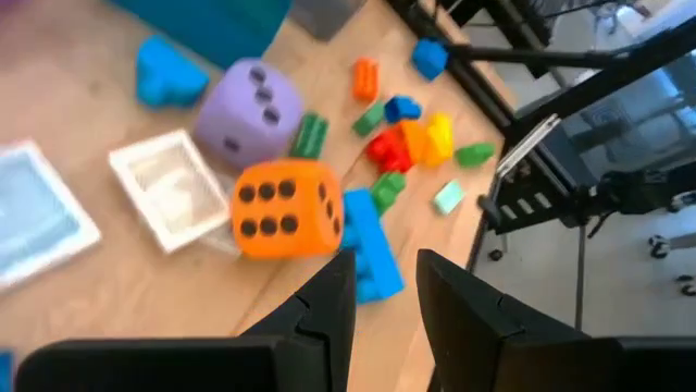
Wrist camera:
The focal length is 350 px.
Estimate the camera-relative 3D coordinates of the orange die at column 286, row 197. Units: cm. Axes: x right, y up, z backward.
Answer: -5.2, 0.2, -28.4
